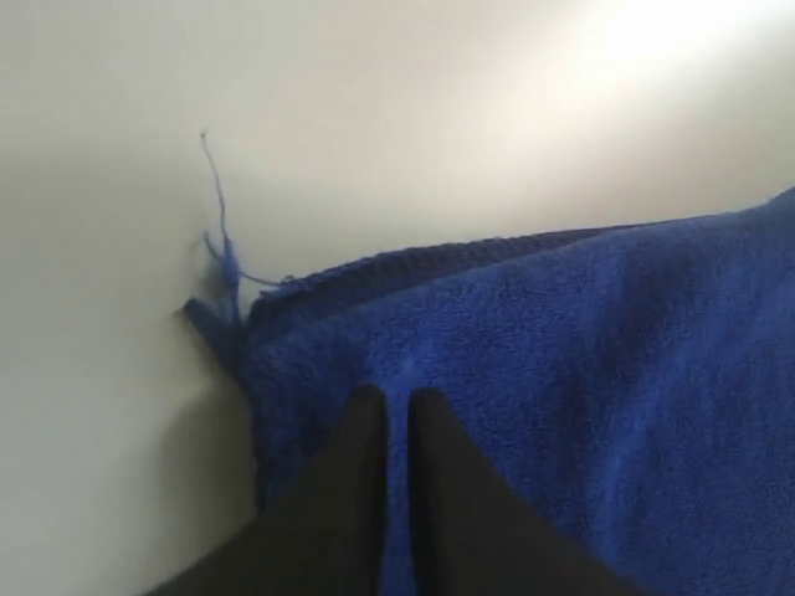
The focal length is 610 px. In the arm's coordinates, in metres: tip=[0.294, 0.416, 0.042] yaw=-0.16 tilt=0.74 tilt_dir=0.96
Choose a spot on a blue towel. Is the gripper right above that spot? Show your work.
Blue towel: pixel (614, 363)
Where the gripper would land: (345, 437)
Error right in the image ~ 0.078 m
Error up in the image ~ 0.023 m
Image right, in the arm's axes = (cos(yaw), sin(yaw)) = (cos(-0.16), sin(-0.16)) = (0.987, -0.159)
Image up, in the arm's axes = (-sin(yaw), cos(yaw)) = (0.159, 0.987)
Move = error right * image right + error up * image up = 0.078 * (0.987, -0.159) + 0.023 * (0.159, 0.987) = (0.081, 0.010) m
New position = tip + move = (0.294, 0.416) + (0.081, 0.010) = (0.375, 0.426) m
Length of the move = sqrt(0.081**2 + 0.010**2) = 0.082 m
Lined up (within 0.02 m)? 0.082 >= 0.02, so no
